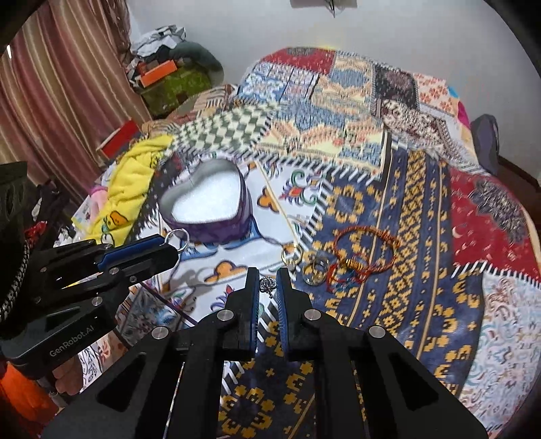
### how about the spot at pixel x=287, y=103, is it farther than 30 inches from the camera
No

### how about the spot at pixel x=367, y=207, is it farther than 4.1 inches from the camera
Yes

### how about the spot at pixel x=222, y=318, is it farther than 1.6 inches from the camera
Yes

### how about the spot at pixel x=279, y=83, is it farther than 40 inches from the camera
No

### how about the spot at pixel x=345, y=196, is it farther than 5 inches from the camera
Yes

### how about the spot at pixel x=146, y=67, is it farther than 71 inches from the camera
No

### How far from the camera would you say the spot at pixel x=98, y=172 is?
51 inches

